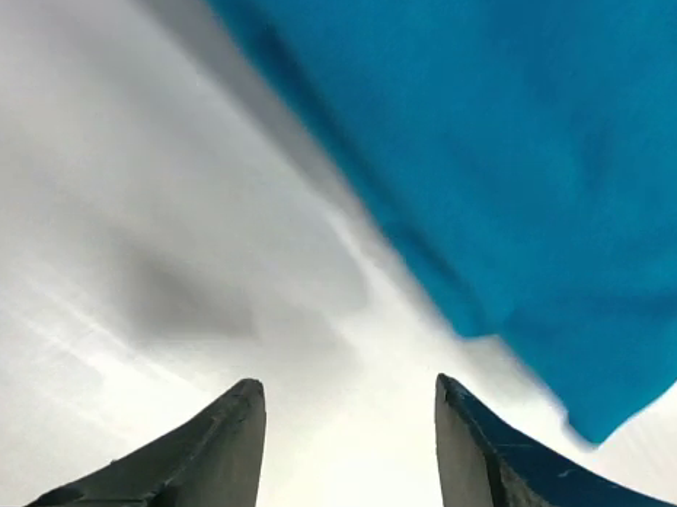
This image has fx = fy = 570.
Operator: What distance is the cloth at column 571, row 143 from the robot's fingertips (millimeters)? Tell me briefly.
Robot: The fingertips are 97 millimetres from the cloth.
